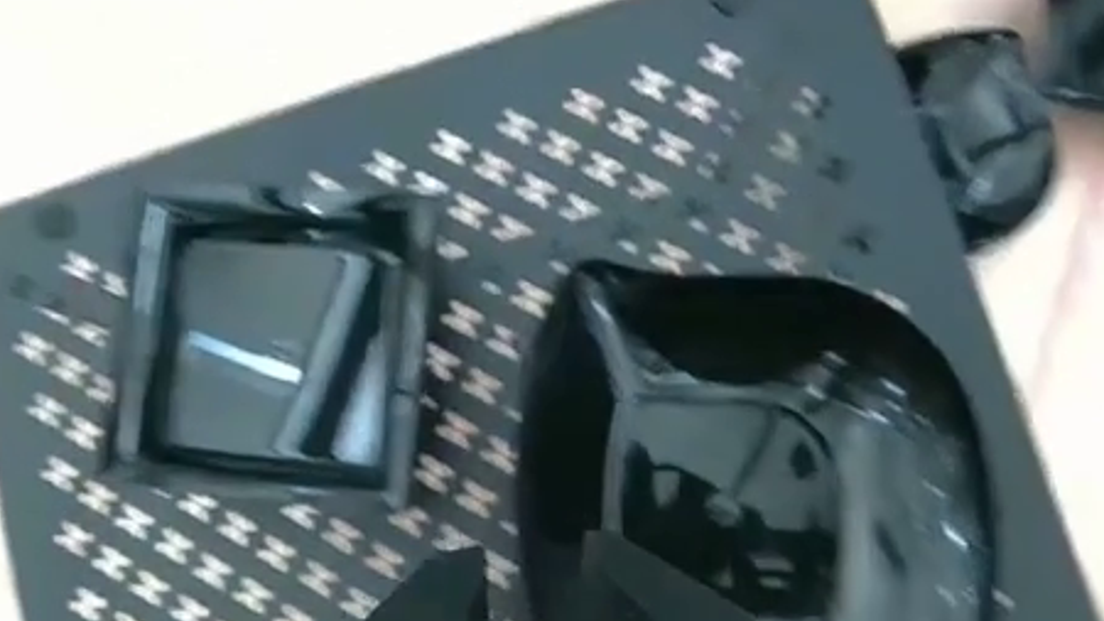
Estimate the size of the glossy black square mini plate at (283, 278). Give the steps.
Actual size ≈ 6.2 cm
Opposite edges: (125, 329), (423, 351)
Size in the image = √((423 − 125)² + (351 − 329)²) = 299 px
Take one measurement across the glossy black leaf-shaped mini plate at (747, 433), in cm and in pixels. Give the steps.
Actual size ≈ 9.4 cm
Opposite edges: (521, 467), (985, 508)
Size in the image = √((985 − 521)² + (508 − 467)²) = 466 px
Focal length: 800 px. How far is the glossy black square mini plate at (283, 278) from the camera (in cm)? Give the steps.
Depth = focal length × actual size ÷ size in the image = 800 × 6.2 ÷ 299 = 16.6 cm
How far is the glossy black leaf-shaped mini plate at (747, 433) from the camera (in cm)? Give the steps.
Depth = focal length × actual size ÷ size in the image = 800 × 9.4 ÷ 466 = 16.1 cm
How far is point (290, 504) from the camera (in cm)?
18.3
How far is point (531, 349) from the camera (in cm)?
17.9
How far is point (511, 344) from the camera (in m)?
0.18
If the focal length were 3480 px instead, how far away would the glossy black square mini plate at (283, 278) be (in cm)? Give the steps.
Depth = focal length × actual size ÷ size in the image = 3480 × 6.2 ÷ 299 = 72.2 cm
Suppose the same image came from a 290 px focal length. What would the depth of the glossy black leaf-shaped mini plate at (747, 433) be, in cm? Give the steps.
Depth = focal length × actual size ÷ size in the image = 290 × 9.4 ÷ 466 = 5.8 cm
